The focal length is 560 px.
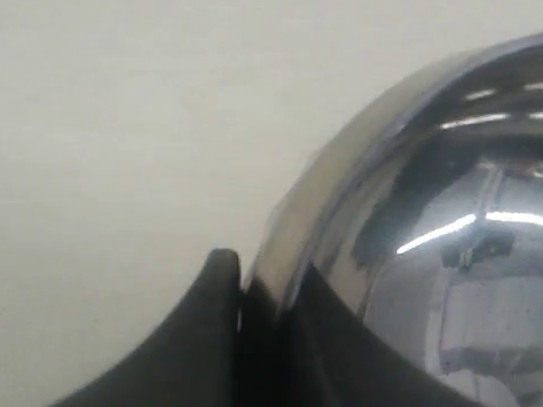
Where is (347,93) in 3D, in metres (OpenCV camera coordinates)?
(0.031, -0.044, 0.224)

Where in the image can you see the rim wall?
(281, 267)

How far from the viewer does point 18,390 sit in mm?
174

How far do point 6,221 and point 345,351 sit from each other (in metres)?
0.14

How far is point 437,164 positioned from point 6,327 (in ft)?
0.46

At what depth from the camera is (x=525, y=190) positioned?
0.572ft

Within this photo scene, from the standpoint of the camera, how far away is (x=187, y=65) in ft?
0.67

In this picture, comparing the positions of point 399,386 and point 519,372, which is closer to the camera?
point 399,386

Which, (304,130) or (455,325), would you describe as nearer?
(455,325)

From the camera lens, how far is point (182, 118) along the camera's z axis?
201 mm

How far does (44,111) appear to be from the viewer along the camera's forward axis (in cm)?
18.6

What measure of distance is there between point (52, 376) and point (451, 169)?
0.451ft

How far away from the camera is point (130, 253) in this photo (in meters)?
0.19

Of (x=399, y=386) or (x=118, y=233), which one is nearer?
(x=399, y=386)

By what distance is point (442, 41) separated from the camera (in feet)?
0.80

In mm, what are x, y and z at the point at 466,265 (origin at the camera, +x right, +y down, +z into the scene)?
(57, 18, 168)

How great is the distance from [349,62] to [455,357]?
120mm

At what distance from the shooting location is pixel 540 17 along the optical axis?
0.859ft
